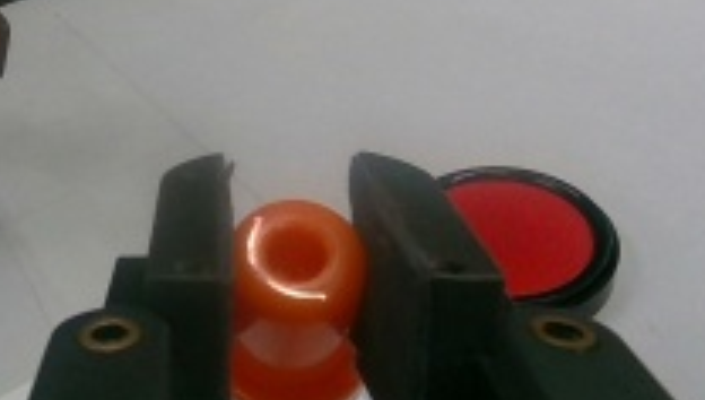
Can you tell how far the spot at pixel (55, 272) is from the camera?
10.5 inches.
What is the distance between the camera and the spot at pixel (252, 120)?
13.2 inches.
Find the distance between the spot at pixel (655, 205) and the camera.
10.6 inches.
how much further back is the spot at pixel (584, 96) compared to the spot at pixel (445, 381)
9.9 inches.
